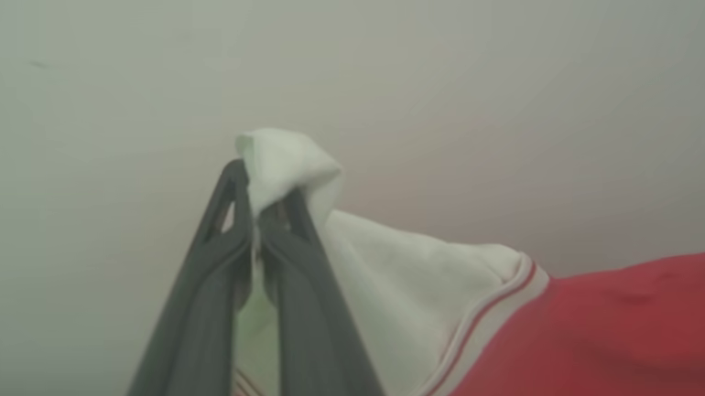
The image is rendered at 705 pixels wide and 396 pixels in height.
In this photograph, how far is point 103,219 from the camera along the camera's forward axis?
27.8 centimetres

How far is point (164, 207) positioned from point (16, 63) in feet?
0.397

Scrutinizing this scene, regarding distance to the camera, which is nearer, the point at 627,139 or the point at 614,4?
the point at 614,4

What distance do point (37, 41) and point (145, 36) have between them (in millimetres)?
59

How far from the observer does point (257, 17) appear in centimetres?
22.7

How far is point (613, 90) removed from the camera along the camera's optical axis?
0.971ft

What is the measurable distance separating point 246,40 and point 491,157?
17.3 cm

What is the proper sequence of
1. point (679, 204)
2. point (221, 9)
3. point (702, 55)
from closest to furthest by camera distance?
1. point (221, 9)
2. point (702, 55)
3. point (679, 204)

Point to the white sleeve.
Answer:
[417,300]

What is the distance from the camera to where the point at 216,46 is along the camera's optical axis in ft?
0.757

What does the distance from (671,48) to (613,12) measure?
50 mm

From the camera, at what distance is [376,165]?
293 millimetres

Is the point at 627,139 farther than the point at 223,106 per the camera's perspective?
Yes

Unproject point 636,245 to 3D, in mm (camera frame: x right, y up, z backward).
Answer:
(211, -34, -378)

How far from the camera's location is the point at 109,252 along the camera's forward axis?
292 mm

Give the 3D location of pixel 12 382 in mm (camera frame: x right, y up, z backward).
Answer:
(-273, -152, -339)

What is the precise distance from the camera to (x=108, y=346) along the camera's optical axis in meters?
0.339

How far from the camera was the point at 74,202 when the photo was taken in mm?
267
